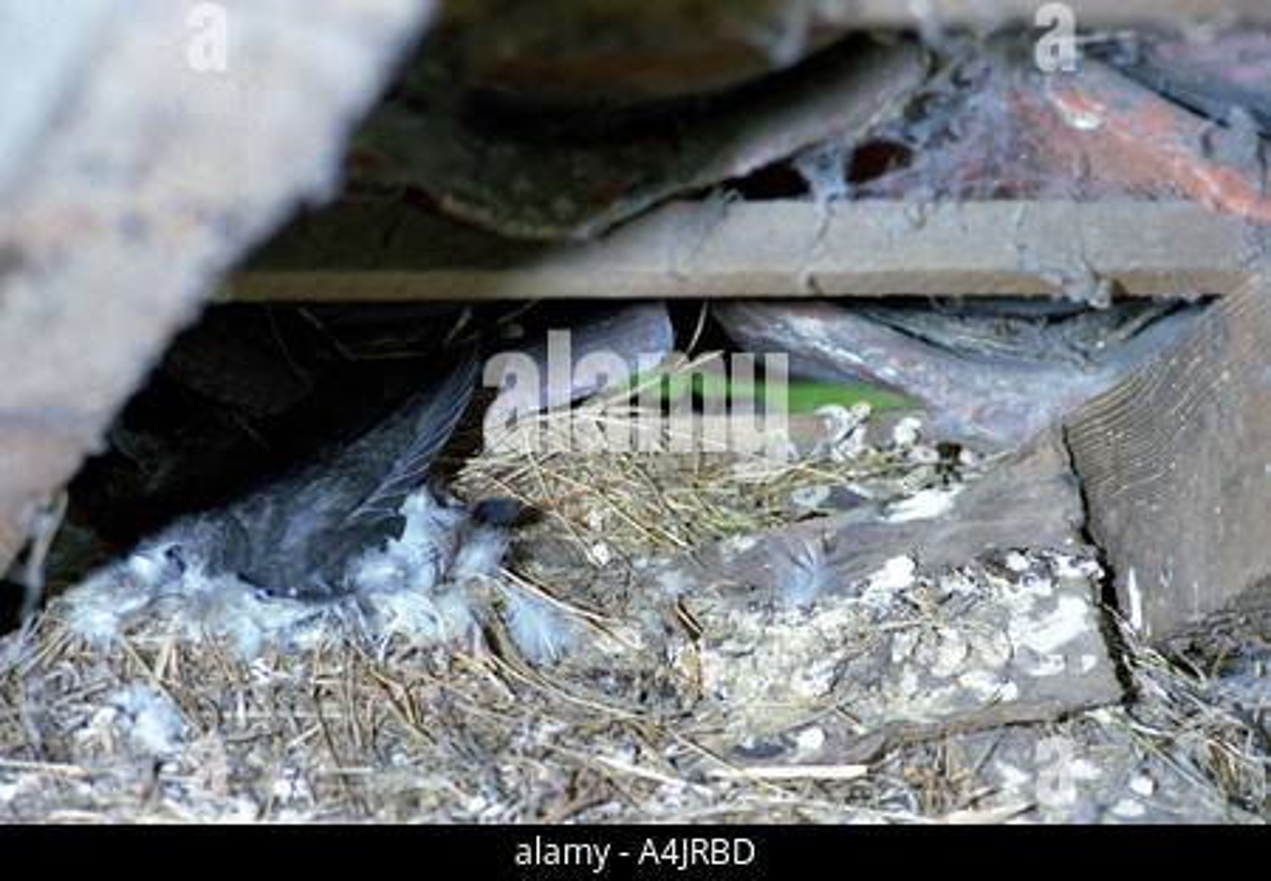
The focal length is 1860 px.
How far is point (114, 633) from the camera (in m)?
0.70
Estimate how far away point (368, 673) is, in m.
0.69
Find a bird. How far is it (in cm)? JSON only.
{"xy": [329, 509], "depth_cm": 75.6}
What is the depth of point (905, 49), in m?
0.57
